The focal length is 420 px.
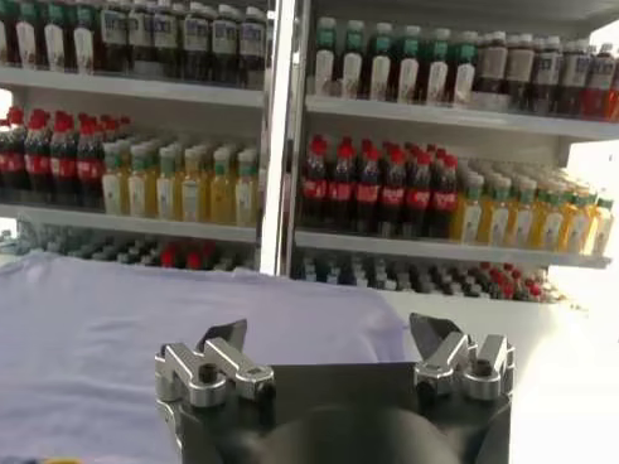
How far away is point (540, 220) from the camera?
1.121 m

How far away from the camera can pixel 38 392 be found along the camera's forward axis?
0.354 meters

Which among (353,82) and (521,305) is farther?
(353,82)

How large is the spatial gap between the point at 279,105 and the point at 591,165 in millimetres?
1043

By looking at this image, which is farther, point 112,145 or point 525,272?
point 525,272

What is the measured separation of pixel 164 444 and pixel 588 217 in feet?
3.914

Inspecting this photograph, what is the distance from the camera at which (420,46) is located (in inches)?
42.58

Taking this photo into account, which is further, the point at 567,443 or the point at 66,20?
the point at 66,20

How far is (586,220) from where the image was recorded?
1.109 m

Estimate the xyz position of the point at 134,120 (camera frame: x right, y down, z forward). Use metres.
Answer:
(-0.590, -0.375, 1.424)

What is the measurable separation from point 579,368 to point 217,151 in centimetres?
96.0

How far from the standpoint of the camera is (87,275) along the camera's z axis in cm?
58.5

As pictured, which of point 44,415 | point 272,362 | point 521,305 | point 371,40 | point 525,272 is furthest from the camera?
point 525,272

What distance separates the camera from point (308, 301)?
1.837ft

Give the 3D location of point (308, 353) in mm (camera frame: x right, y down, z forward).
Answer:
(-1, 129, 443)

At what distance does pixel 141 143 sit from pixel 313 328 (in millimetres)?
970

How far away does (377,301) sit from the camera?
0.578m

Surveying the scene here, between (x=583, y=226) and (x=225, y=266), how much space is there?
1024 mm

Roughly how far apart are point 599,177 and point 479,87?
52.3 cm

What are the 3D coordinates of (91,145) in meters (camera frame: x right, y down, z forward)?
(-0.581, -0.230, 1.129)

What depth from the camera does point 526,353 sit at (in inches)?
18.71

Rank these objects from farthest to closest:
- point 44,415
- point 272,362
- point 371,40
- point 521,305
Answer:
1. point 371,40
2. point 521,305
3. point 272,362
4. point 44,415

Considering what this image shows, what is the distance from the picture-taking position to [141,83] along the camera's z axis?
108.1cm
